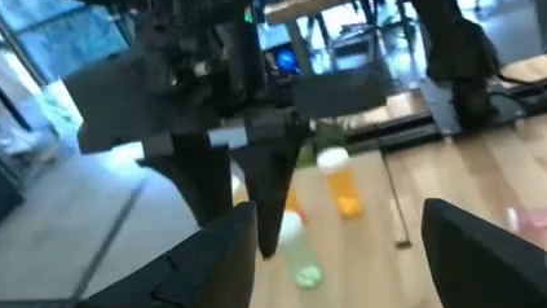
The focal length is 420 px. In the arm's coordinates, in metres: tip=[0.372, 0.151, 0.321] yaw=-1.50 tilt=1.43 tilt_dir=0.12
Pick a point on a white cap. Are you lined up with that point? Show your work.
White cap: pixel (291, 231)
Spot straight below the gripper: below the picture
Gap right in the picture: about -0.059 m
Gap up in the picture: about 0.145 m
Picture right, in the arm's axes = (cos(yaw), sin(yaw)) = (cos(-1.50), sin(-1.50)) = (0.071, -0.997)
Picture up, in the arm's axes = (-sin(yaw), cos(yaw)) = (0.997, 0.071)
Move = gap right * picture right + gap up * picture up = -0.059 * (0.071, -0.997) + 0.145 * (0.997, 0.071) = (0.140, 0.069) m
New position = tip + move = (0.372, 0.151) + (0.140, 0.069) = (0.512, 0.220) m
Length of the move = sqrt(0.140^2 + 0.069^2) = 0.156 m
Lined up (within 0.02 m)? 0.156 >= 0.02, so no
